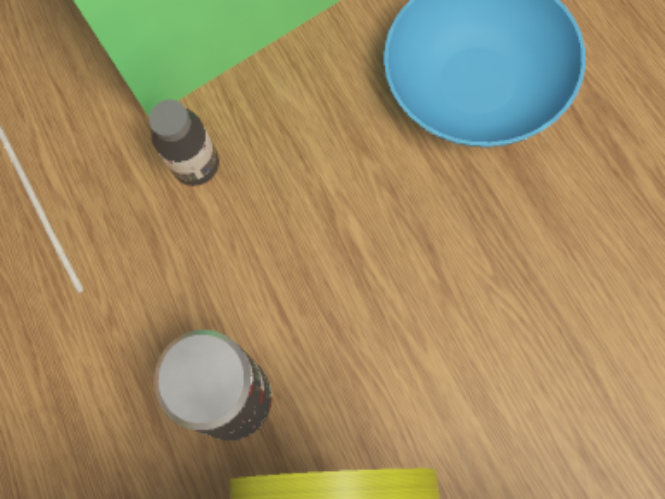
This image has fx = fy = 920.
> Judging by depth only, is the can @ (211,385) nearer to the viewer than the spot at pixel (460,372)?
1. Yes
2. No
1.
> Estimate how far from the lens the spot at pixel (213,71) is.
1. 3368 millimeters
2. 794 millimeters
3. 386 millimeters
4. 1636 millimeters
2.
> The can @ (211,385) to the spot at pixel (460,372), how far?
1. 209 millimeters
2. 350 millimeters
3. 75 millimeters
4. 125 millimeters
1.
> Estimate the camera's range to the spot at pixel (406,284).
1. 1143 millimeters
2. 750 millimeters
2.
